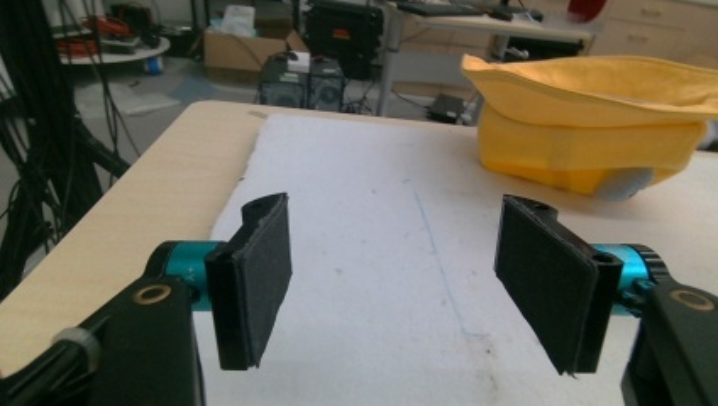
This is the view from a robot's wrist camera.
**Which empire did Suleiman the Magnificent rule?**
The Ottoman Empire

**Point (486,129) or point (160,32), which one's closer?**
Point (486,129).

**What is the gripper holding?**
The gripper is open and isn't holding anything.

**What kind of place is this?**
A cluttered lab or workshop.

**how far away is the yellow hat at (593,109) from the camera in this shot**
Approx. 228 millimetres.

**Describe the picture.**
An open black gripper with teal parts hovers over a wooden table with a white sheet and a yellow fabric item on it, with boxes, cables and equipment in the background.

